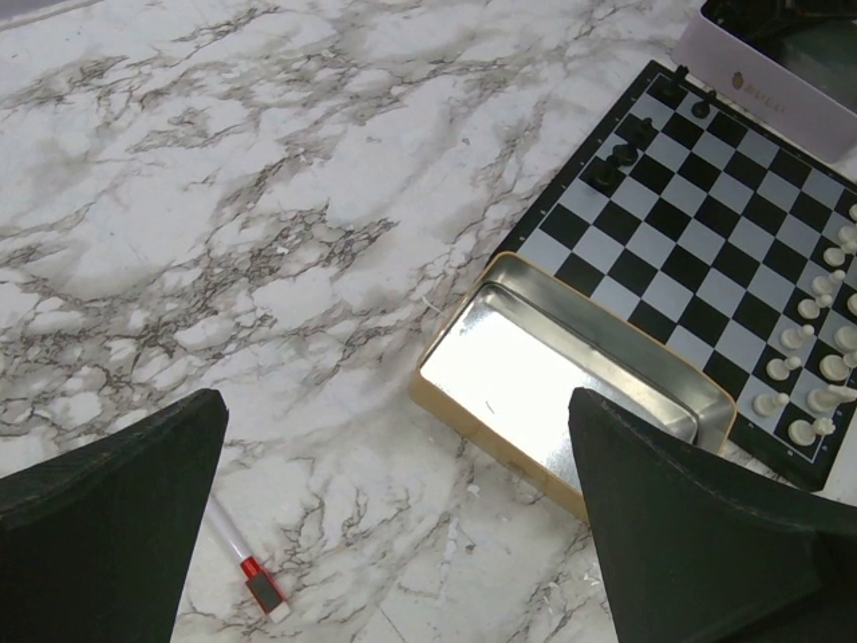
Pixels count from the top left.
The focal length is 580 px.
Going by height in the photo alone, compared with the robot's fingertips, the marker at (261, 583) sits lower.
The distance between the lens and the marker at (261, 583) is 0.341 metres.
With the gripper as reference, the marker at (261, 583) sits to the left.
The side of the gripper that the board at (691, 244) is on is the right.
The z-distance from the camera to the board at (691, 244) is 0.464 metres.
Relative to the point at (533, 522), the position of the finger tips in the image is higher.
